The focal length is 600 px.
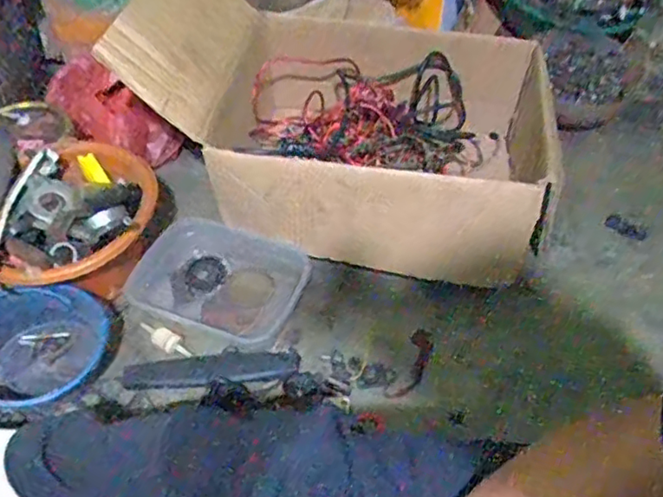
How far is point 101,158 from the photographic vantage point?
924 millimetres

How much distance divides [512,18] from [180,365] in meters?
1.238

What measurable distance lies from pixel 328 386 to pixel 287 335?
12.5 cm

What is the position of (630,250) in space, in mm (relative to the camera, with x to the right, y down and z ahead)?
(519, 4, 1014)

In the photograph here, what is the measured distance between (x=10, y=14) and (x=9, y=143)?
0.746ft

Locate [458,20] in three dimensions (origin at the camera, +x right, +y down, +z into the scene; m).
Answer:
(0.352, -0.635, 1.649)

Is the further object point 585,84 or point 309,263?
point 585,84

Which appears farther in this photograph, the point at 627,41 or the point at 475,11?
the point at 475,11

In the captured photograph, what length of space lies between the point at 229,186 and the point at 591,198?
632 mm

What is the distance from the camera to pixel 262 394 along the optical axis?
831mm

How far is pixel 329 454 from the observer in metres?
0.804

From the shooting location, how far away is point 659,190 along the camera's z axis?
1020mm

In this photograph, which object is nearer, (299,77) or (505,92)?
(299,77)

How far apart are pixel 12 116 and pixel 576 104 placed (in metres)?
1.004

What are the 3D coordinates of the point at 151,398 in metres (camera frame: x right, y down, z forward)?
(-0.253, 0.211, 0.858)

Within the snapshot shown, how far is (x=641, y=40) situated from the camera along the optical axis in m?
1.189

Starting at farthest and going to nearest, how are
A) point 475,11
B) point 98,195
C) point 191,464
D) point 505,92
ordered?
point 475,11
point 505,92
point 98,195
point 191,464

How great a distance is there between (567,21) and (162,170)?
96.8 centimetres

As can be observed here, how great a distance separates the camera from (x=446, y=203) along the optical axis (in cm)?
87.5

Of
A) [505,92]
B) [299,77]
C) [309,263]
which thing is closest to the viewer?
[309,263]

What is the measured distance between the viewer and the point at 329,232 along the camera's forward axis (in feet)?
3.058

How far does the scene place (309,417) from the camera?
81.8 cm

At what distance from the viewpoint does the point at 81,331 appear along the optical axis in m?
0.895
